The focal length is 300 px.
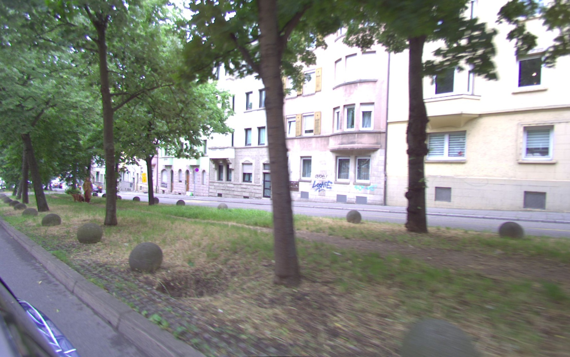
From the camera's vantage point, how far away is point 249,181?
27112 mm

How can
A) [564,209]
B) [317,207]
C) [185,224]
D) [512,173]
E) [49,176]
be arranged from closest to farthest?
1. [185,224]
2. [564,209]
3. [512,173]
4. [317,207]
5. [49,176]

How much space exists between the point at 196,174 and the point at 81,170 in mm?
10810

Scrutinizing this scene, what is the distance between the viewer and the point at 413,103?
7.31 metres

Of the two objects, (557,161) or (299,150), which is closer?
(557,161)

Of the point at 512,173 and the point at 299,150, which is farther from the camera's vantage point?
the point at 299,150

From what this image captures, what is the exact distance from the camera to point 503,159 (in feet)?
47.2

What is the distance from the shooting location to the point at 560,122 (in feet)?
42.8

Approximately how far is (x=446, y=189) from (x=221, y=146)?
19449 millimetres

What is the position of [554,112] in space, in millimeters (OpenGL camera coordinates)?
(12205, 2812, -13223)

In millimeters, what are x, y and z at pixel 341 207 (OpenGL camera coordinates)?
(3778, -1788, -18450)

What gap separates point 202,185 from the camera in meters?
32.4

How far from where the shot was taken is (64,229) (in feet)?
27.7

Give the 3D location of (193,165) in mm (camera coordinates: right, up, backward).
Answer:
(-9667, 1255, -32713)

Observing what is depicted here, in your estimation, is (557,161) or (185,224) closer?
(185,224)

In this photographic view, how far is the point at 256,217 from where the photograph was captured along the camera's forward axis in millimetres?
10076

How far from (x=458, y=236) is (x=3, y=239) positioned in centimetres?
1170

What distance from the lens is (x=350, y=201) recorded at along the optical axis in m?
19.8

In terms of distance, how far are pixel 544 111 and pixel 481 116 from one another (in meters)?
2.37

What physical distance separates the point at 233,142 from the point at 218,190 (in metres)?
5.20

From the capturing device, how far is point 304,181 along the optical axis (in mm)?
22371

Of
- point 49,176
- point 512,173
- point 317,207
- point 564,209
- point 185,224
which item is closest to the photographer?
point 185,224

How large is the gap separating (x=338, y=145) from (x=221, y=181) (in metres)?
14.4
